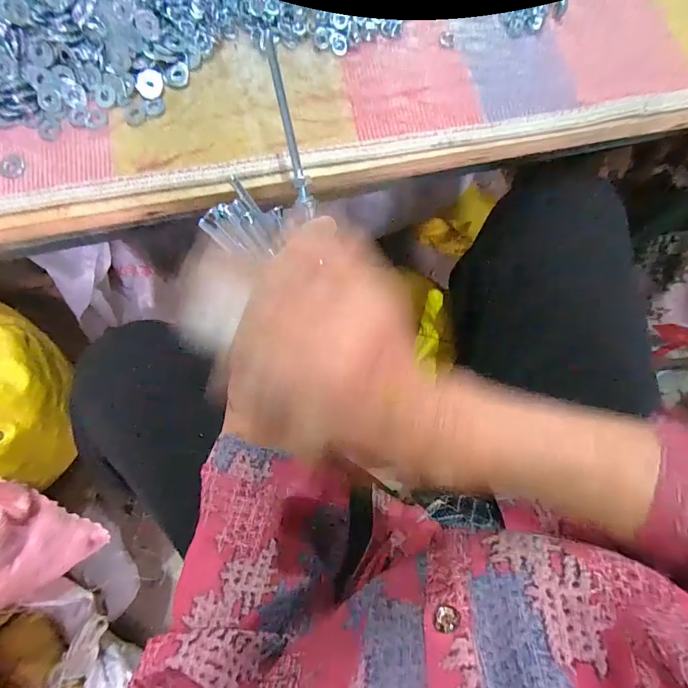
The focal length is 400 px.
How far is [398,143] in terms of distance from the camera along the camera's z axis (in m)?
0.328

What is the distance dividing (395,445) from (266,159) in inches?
10.03

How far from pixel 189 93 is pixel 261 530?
0.359 m

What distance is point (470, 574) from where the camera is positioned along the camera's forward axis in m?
0.226

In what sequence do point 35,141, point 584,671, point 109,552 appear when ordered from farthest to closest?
point 109,552 > point 35,141 > point 584,671

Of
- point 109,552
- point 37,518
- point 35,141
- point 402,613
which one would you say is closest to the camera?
point 402,613

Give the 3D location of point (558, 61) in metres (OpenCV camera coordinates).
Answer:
(0.189, -0.249, 0.349)

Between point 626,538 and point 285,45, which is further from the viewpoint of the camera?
point 285,45

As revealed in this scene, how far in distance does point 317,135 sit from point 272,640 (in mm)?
372

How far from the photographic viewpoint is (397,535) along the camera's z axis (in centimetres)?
32.6

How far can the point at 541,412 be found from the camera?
8.61 inches

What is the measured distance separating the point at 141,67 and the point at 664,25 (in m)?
0.458

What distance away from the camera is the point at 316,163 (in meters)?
0.321

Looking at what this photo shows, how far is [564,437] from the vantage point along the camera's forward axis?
209 mm

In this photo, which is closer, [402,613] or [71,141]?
[402,613]

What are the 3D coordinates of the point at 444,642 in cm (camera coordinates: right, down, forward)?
(5.2, 15.3, 20.4)

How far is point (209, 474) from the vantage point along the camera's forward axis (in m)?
0.278

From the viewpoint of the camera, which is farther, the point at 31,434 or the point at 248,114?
the point at 31,434

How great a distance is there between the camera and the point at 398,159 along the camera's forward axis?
33.4cm

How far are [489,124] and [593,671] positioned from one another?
1.191ft

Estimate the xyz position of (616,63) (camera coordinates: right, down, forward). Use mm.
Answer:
(239, -246, 348)

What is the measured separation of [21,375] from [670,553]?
52.2 centimetres

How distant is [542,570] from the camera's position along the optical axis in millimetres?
212
